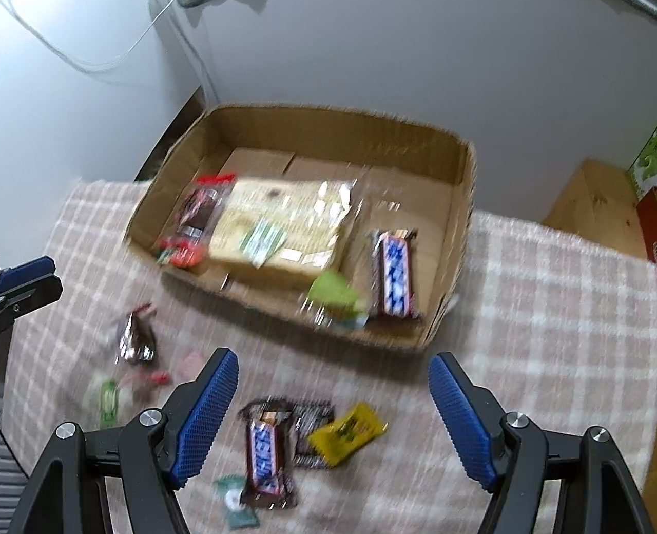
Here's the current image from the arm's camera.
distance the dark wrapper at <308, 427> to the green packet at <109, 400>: 8.2 inches
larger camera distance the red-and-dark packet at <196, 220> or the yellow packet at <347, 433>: the red-and-dark packet
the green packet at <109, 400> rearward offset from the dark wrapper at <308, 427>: 1.4 inches
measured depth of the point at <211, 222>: 9.9 inches
